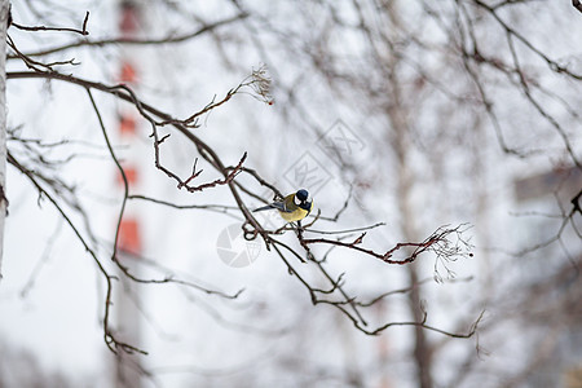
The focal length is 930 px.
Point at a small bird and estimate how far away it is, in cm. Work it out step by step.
Position in the image: (292, 206)
Endpoints: (255, 211), (312, 202)
Apparent size = √((312 - 255)² + (211 - 202)²) = 58 px
Real size ≈ 10.5 cm
Depth = focal length × real size / apparent size = 930 × 10.5 / 58 = 168.4 cm
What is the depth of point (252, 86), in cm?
167.7
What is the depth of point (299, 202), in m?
1.69
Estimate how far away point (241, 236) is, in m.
1.78
